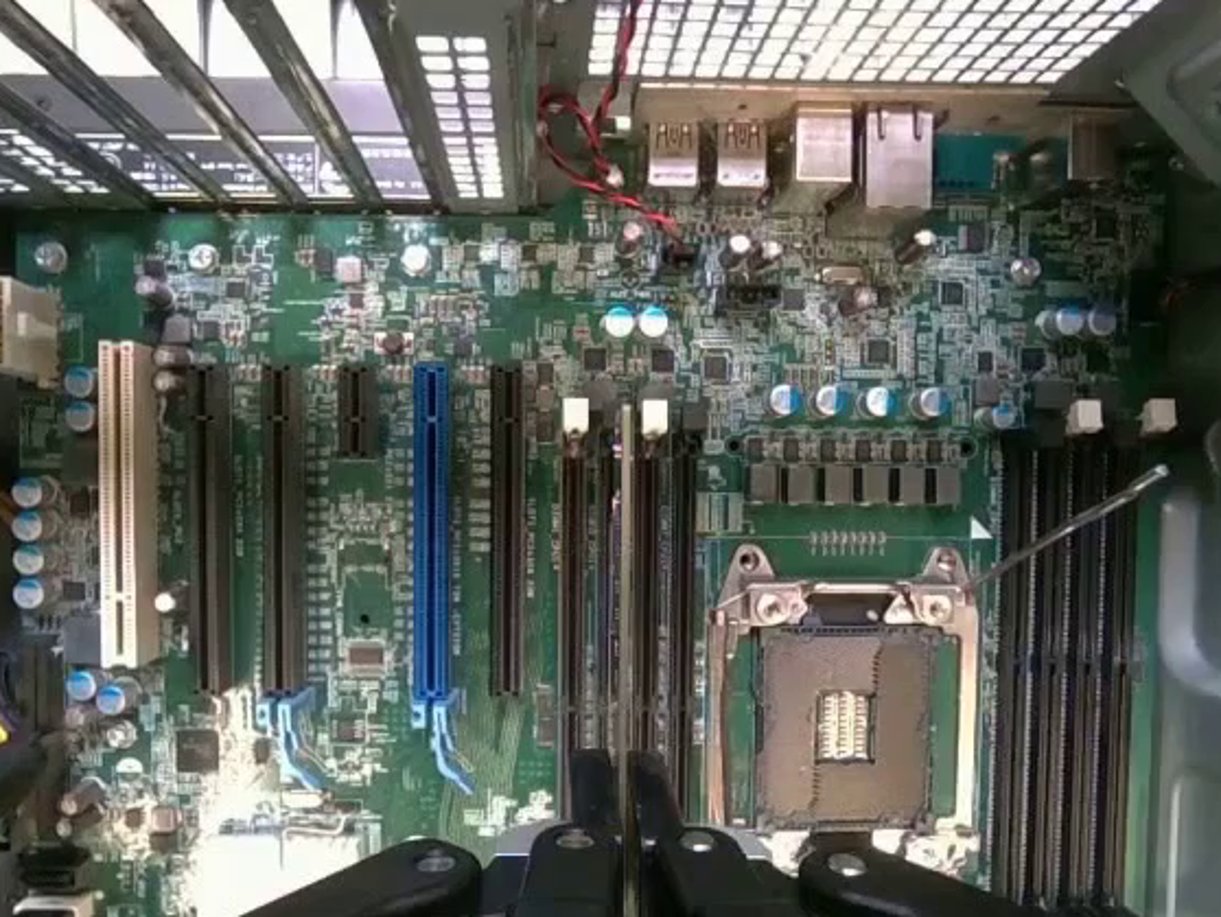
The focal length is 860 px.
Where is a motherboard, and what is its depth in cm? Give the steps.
Location: (414, 508)
Edge pixels: (17, 585), (1148, 515)
Size in pixels = √((1148 − 17)² + (585 − 515)²) = 1133 px
Actual size ≈ 31.5 cm
Depth = focal length × actual size ÷ size in pixels = 860 × 31.5 ÷ 1133 = 23.9 cm
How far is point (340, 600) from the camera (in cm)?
24.1
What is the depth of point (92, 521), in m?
0.238
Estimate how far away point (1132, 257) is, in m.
0.242
